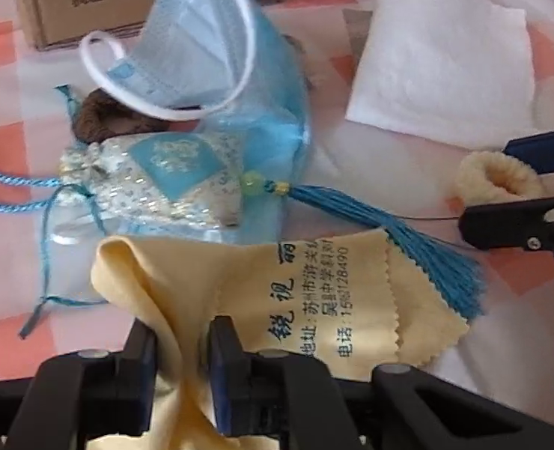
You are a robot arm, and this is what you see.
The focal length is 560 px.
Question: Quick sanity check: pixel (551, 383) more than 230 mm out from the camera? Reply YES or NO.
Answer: NO

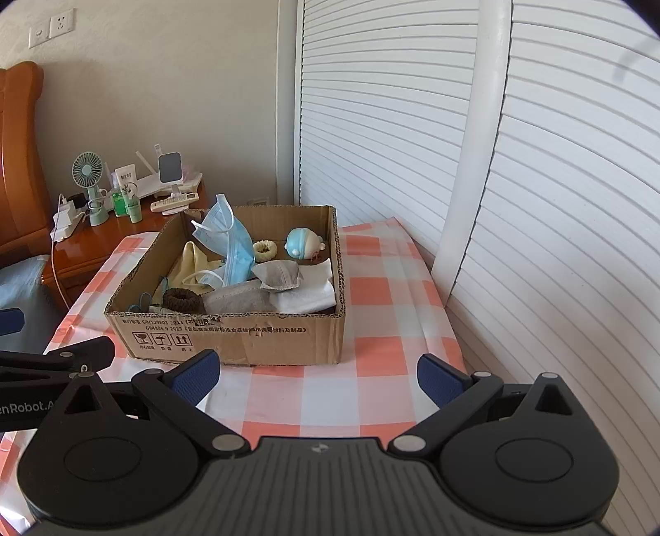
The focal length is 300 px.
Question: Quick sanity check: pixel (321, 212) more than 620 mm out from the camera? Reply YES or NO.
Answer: NO

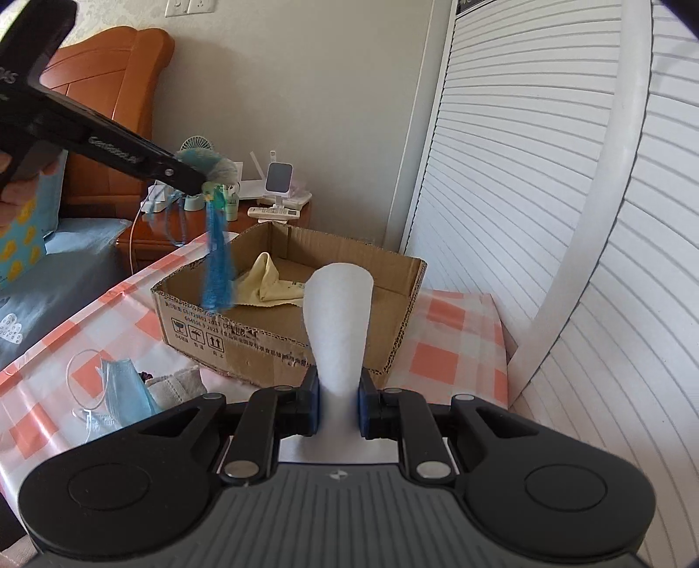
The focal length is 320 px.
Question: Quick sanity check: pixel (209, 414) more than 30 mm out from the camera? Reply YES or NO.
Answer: YES

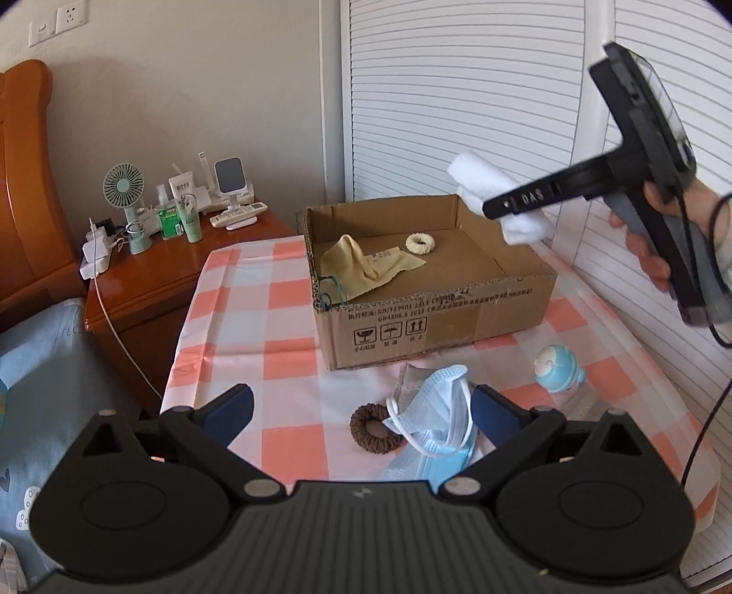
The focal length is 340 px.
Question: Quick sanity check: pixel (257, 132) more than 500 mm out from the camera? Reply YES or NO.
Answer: YES

